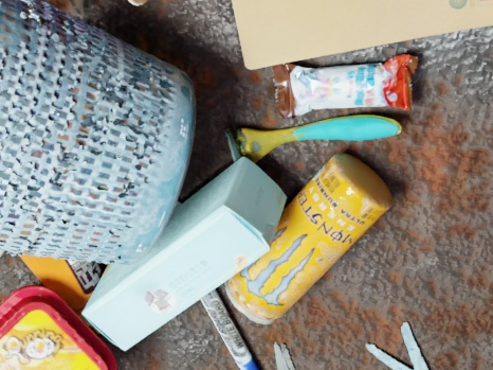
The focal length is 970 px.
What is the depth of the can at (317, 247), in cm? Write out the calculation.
Endpoints: (372, 169), (240, 312)
Actual size ~ 15.3 cm
Size in pixels = sqrt((372 - 240)**2 + (312 - 169)**2) = 195 px
Distance = focal length * actual size / size in pixels = 970 * 15.3 / 195 = 76.1 cm
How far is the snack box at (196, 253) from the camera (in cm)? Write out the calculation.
Endpoints: (95, 328), (278, 185)
Actual size ~ 18.2 cm
Size in pixels = sqrt((278 - 95)**2 + (328 - 185)**2) = 232 px
Distance = focal length * actual size / size in pixels = 970 * 18.2 / 232 = 76.1 cm
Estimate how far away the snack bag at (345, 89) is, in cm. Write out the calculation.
Endpoints: (274, 86), (412, 79)
Actual size ~ 10.2 cm
Size in pixels = sqrt((412 - 274)**2 + (86 - 79)**2) = 138 px
Distance = focal length * actual size / size in pixels = 970 * 10.2 / 138 = 71.7 cm
